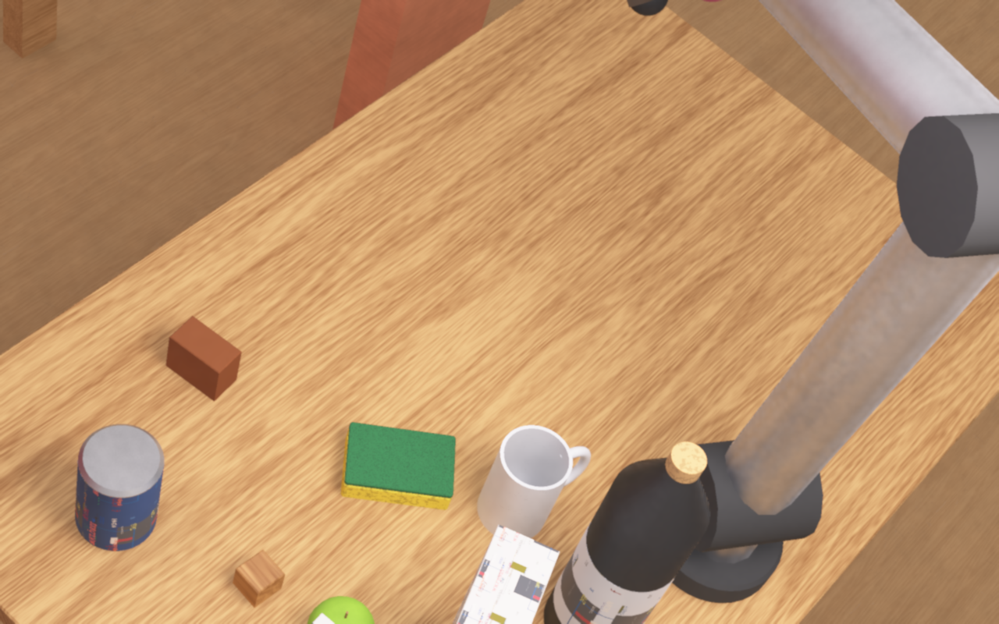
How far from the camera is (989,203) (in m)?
1.157

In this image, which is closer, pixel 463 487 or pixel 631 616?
pixel 631 616

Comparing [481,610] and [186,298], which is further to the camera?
[186,298]

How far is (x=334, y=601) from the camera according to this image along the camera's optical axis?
1.536m

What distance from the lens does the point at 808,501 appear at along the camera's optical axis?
1601mm

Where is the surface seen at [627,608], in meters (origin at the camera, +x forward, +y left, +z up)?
(1.517, -0.112, -0.260)

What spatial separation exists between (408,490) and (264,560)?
6.24 inches

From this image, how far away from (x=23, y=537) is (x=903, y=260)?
0.820 meters

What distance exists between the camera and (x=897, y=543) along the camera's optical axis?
2820mm

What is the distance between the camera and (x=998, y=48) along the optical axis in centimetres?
359.4

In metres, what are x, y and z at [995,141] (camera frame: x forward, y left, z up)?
(1.165, -0.335, 0.115)

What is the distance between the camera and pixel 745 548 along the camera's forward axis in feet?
5.410

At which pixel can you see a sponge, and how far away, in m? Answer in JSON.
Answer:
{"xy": [399, 466], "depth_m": 1.657}

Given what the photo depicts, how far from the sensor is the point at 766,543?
1631mm

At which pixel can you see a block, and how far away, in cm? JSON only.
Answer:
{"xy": [203, 358], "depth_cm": 165.0}

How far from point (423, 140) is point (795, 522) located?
0.629 metres

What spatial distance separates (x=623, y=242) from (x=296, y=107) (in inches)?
50.59

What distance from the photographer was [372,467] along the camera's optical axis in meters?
1.649
